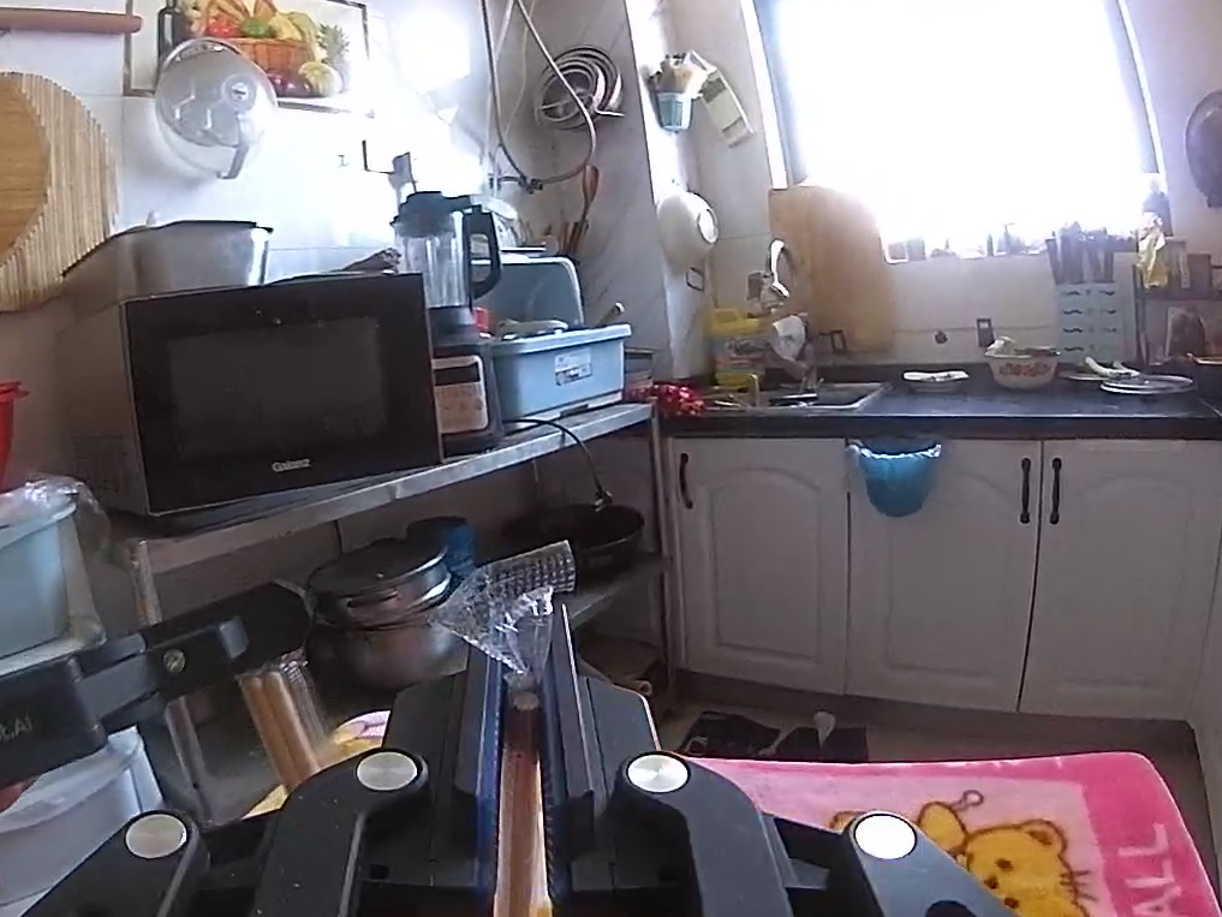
1. If you faced the camera, which of your ears, right or left, would be nearer to the microwave seen at [285, 389]?
right
2. If the camera turned away from the microwave seen at [285, 389] by mistake, from which edge of the view would the microwave seen at [285, 389] leave, left or right?
left
